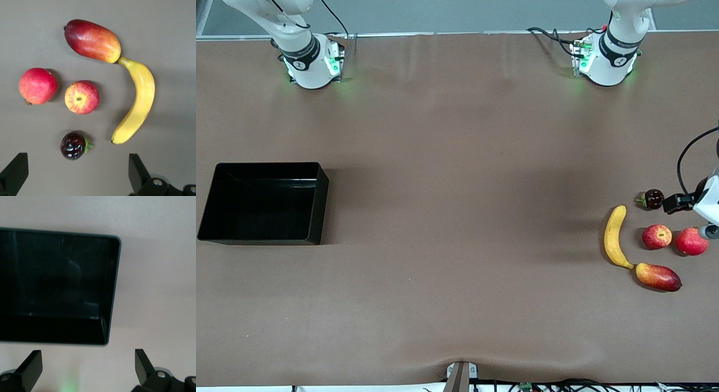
<question>Estimate how far from the lens the apple at (x=82, y=97) is. Give it in millimeters. Roughly is fine. Leave out the unit.</question>
<answer>338</answer>
<question>Estimate how far from the lens the point at (x=52, y=63) is. Give it in millimeters. Roughly is fine. Leave out the unit.</question>
<answer>394</answer>
<question>Estimate how far from the lens the point at (x=156, y=143) is. Give it in millimeters. Roughly is fine. Leave out the unit.</question>
<answer>405</answer>
<question>Estimate how far from the lens the point at (x=64, y=127) is. Give it in millimeters. Roughly is fine. Leave out the unit.</question>
<answer>422</answer>
